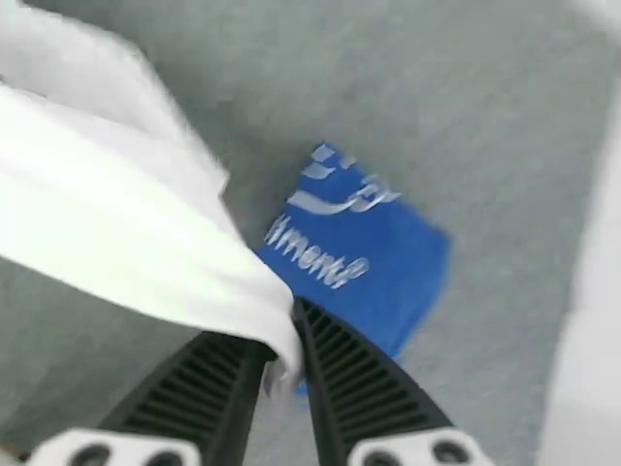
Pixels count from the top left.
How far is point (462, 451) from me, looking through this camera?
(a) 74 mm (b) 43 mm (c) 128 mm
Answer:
a
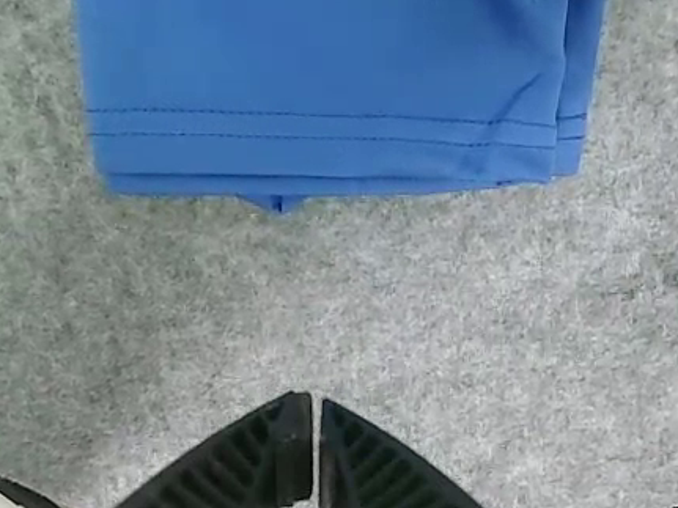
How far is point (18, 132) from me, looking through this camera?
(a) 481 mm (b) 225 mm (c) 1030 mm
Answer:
b
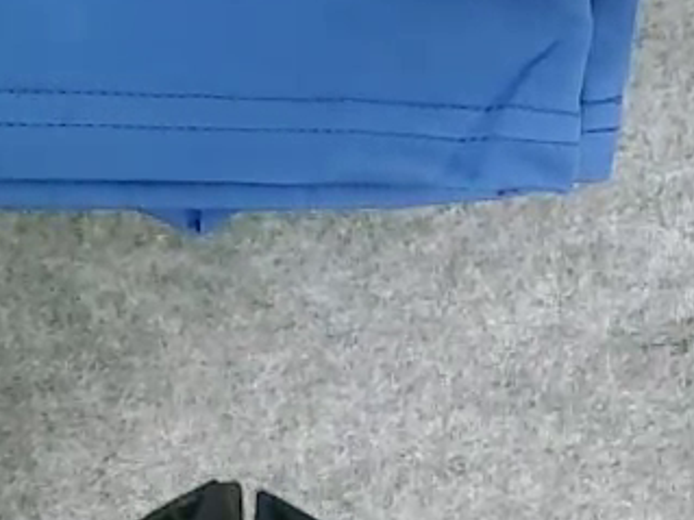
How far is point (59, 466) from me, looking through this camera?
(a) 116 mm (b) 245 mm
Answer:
b
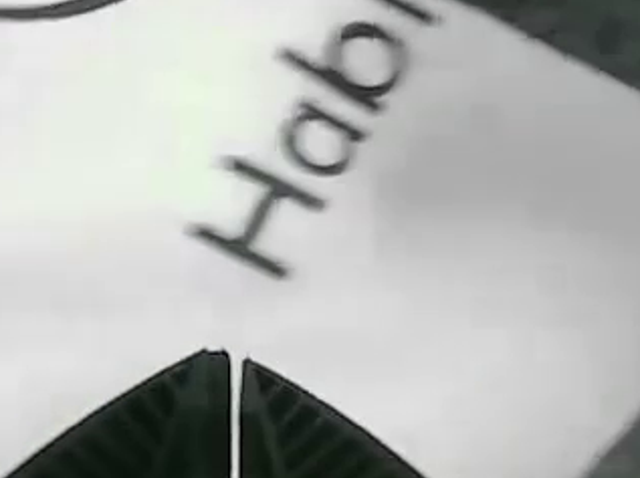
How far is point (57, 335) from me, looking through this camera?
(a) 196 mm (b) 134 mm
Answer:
a
